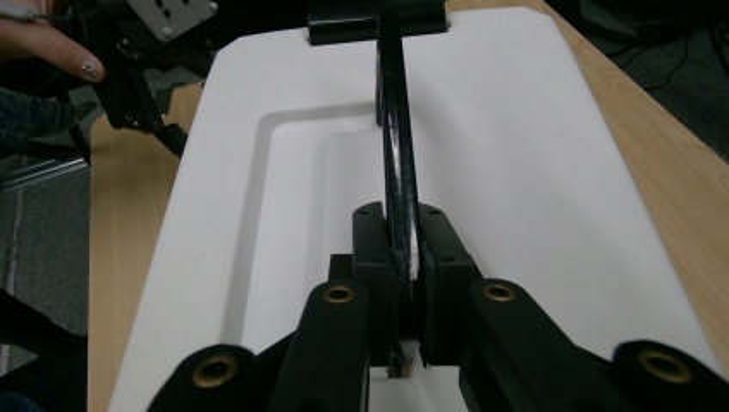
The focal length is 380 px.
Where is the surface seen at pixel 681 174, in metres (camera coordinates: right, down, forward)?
(0.299, -0.030, 0.349)

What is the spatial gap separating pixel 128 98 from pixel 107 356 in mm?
216

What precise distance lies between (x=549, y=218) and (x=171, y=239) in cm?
14.1

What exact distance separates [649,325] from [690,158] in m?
0.36

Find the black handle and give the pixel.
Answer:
(396, 172)

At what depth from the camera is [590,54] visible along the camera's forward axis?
43.9 cm

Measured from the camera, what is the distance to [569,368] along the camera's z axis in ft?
0.17

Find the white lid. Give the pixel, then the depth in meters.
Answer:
(535, 172), 0.152 meters

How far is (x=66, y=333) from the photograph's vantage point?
0.57m

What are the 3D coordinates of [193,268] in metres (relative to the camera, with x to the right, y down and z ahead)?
(-0.060, 0.022, 0.131)

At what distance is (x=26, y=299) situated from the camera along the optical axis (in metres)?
1.04

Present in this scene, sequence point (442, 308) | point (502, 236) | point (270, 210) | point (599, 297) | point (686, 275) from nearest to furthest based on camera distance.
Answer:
1. point (442, 308)
2. point (599, 297)
3. point (502, 236)
4. point (270, 210)
5. point (686, 275)

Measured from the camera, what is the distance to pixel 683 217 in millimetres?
328

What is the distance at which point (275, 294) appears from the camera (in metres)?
0.13

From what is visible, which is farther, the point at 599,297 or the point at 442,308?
the point at 599,297

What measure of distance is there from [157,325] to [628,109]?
46.4 centimetres

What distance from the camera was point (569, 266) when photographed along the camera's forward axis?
11.7 cm

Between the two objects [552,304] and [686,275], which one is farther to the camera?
[686,275]

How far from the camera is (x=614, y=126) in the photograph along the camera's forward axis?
0.38m
